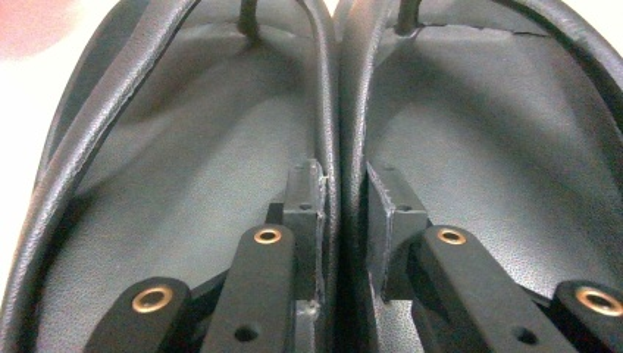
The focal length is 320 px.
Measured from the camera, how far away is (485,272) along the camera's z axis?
0.059 meters

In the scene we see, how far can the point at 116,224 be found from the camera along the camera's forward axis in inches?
5.38

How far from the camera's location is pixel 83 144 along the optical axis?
0.105 m

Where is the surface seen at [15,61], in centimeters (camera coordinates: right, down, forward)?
(-18.5, -7.2, 19.8)

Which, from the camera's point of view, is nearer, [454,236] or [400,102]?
[454,236]

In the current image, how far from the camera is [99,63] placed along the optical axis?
0.170m

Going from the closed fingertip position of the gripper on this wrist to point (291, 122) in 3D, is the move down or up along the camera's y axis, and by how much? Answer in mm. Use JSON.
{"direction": "up", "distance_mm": 33}

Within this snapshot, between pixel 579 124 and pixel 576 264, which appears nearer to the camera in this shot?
pixel 576 264

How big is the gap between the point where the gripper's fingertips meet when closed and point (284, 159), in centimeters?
4.1

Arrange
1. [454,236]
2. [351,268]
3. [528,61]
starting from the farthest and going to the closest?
[528,61] → [351,268] → [454,236]

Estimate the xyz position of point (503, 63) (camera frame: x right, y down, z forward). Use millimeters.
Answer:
(102, -60, 169)

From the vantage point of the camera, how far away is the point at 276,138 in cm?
15.2

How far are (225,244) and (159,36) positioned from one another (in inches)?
3.18

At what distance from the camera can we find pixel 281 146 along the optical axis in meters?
0.149

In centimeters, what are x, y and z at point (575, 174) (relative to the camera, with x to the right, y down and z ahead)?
(11.9, -0.1, 14.3)

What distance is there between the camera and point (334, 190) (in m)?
0.096

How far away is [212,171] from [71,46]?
0.144m

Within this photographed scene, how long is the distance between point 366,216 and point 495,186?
0.249 ft

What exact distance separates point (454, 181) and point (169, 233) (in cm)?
12.2

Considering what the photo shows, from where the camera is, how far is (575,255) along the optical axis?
0.118 m

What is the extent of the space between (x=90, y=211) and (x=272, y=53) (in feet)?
0.384

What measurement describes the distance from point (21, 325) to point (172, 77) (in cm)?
12.1

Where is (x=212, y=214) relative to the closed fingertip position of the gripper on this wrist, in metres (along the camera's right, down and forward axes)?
(-0.052, 0.008, 0.022)

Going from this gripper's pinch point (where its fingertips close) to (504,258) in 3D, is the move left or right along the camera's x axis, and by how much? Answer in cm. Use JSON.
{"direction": "right", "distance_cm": 5.9}

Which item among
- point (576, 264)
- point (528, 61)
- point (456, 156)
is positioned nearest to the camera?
point (576, 264)

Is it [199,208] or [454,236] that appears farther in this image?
[199,208]

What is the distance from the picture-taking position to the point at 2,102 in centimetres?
18.2
